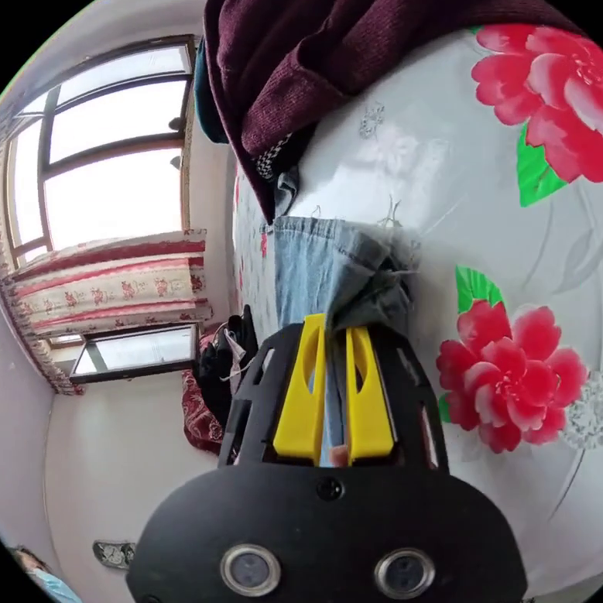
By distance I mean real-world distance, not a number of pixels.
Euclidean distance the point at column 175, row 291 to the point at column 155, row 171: 119 cm.
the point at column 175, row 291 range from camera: 202 cm.
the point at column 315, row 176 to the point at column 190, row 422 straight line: 217 cm.
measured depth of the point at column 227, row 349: 86 cm.
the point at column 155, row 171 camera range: 161 cm.
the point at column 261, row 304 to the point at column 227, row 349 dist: 27 cm.
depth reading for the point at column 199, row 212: 174 cm.
